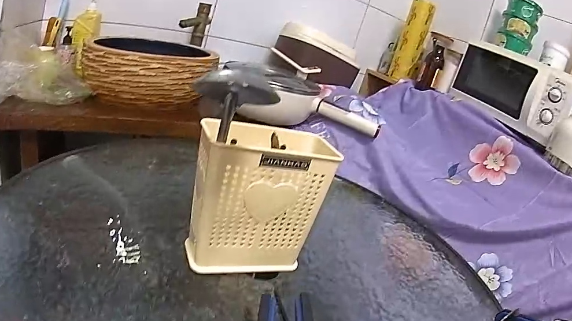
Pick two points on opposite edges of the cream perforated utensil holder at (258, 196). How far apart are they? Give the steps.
Real span ~ 17.1 cm
Edge pixels: (254, 271), (273, 127)
Apparent span = sqrt((273 - 254)**2 + (271 - 127)**2) = 145 px
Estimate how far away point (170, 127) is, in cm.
78.9
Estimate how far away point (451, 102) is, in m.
1.086
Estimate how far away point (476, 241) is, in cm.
81.0
